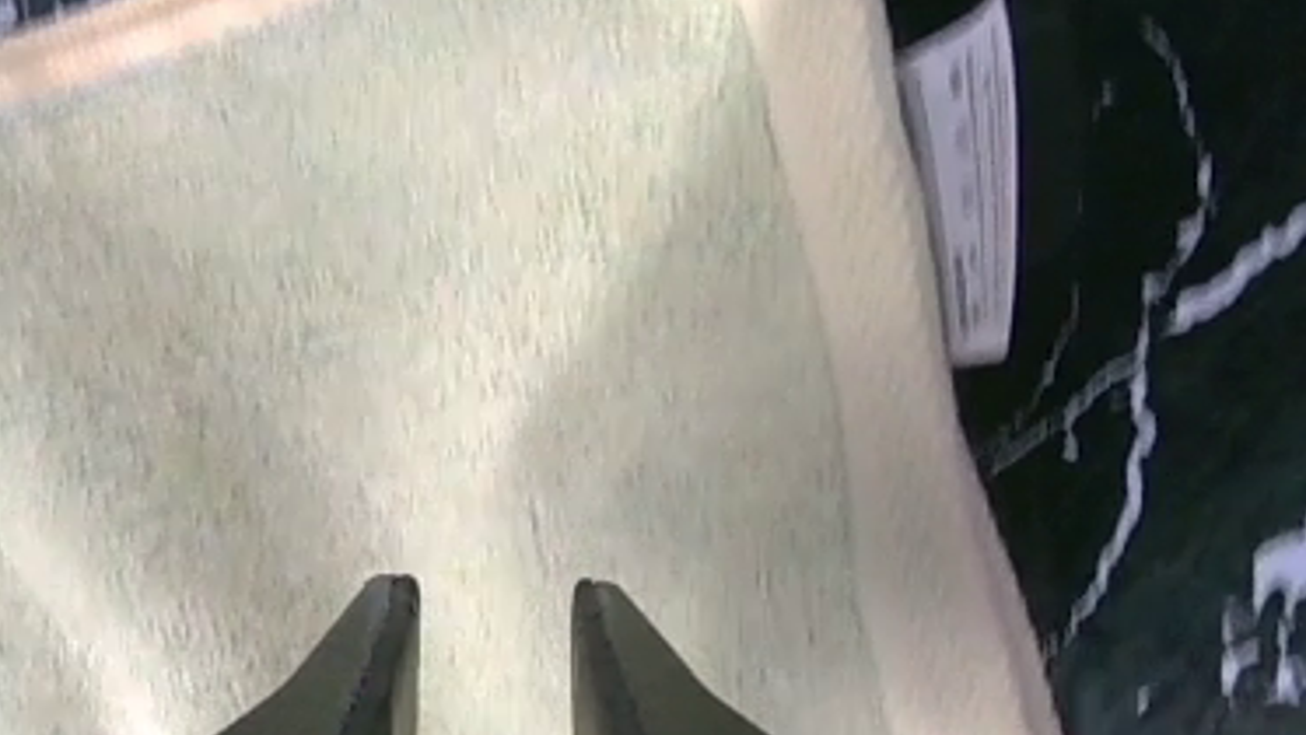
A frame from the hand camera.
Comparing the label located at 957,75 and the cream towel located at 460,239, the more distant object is the cream towel.
